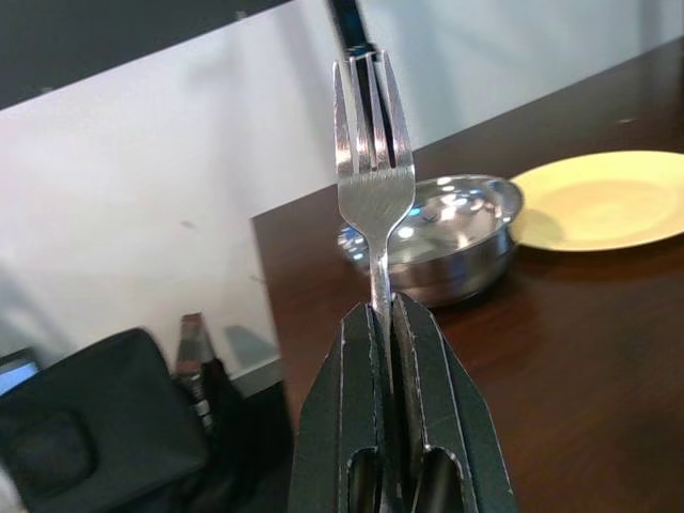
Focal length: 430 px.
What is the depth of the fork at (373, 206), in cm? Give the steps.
Real size ≈ 2.1 cm
Endpoints: (339, 209), (412, 204)
Size in pixels = √((412 - 339)² + (209 - 204)²) = 73 px
Distance from the camera = focal length · real size / size in pixels = 430 · 2.1 / 73 = 12.4 cm
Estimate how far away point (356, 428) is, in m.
0.07
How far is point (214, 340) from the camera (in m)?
1.01
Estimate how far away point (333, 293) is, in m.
0.43
